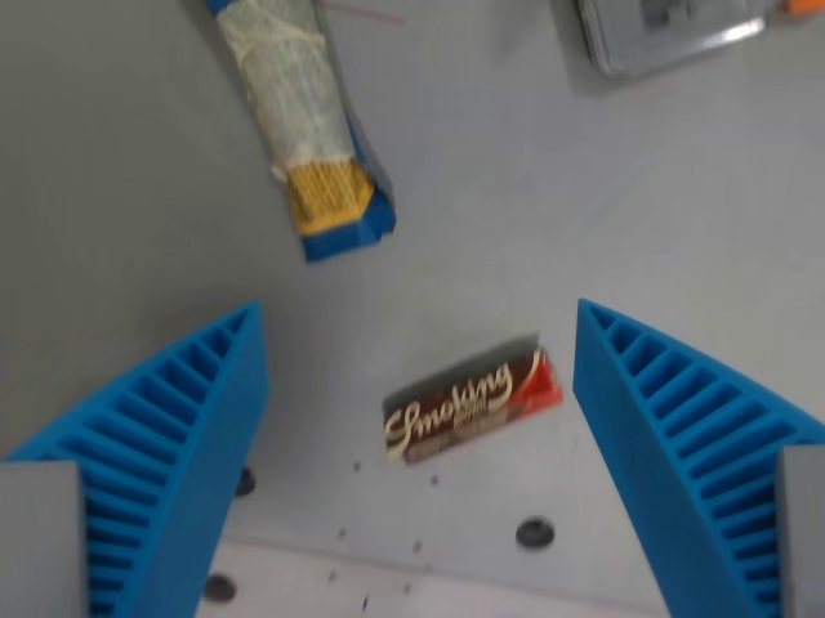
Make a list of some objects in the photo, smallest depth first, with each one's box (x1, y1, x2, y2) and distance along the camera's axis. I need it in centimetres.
- gray metal box: [580, 0, 776, 79]; 26.9 cm
- blue and yellow packet: [206, 0, 396, 261]; 28.0 cm
- brown rolling paper pack: [384, 348, 563, 464]; 32.6 cm

